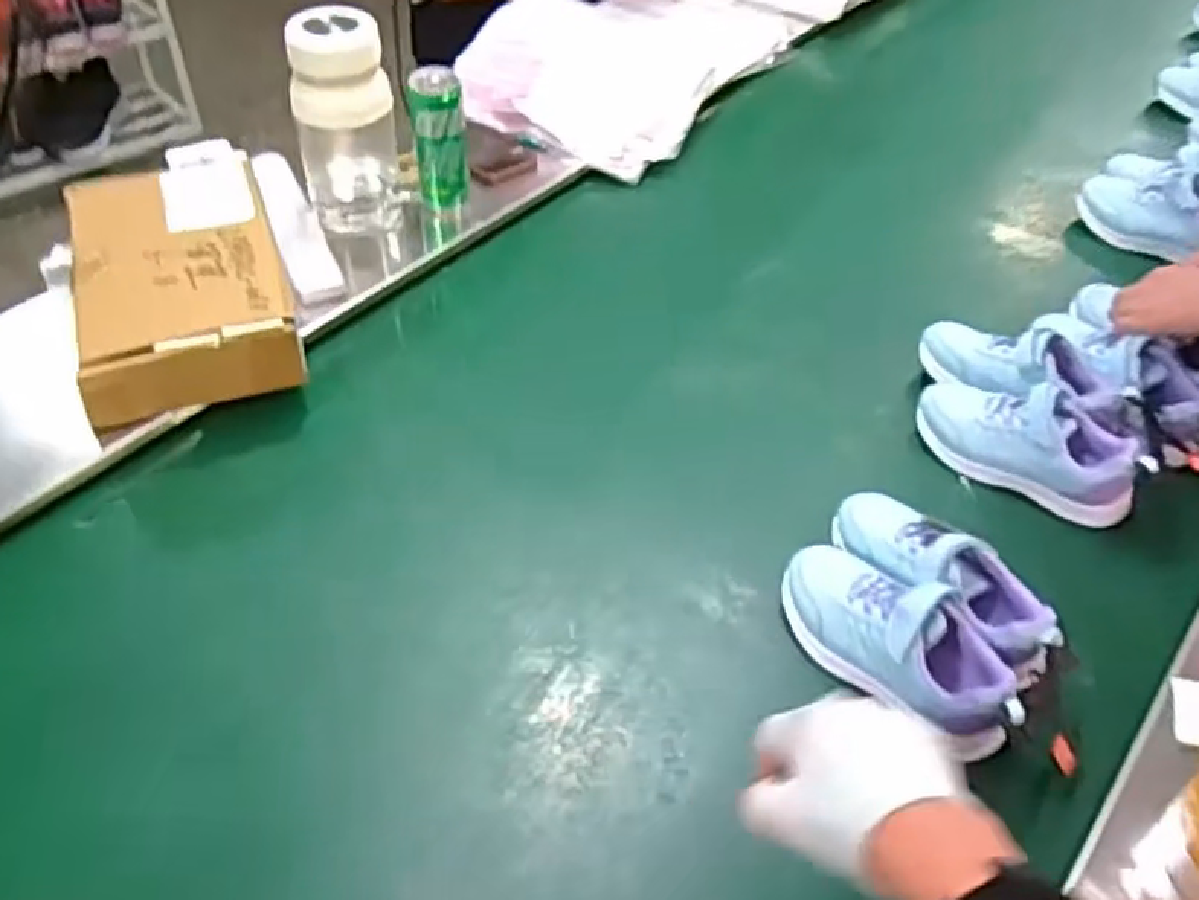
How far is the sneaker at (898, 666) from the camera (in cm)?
73.2
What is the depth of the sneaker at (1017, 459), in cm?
88.2
